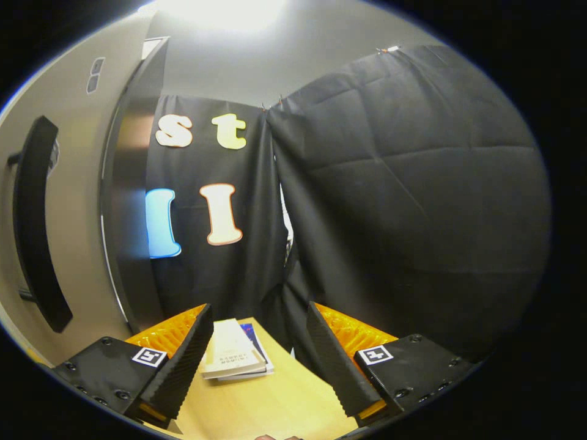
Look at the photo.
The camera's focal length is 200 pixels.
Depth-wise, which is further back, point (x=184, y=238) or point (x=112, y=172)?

point (x=184, y=238)

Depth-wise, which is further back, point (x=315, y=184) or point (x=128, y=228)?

point (x=315, y=184)

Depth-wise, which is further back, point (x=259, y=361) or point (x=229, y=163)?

point (x=229, y=163)

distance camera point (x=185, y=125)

735 millimeters

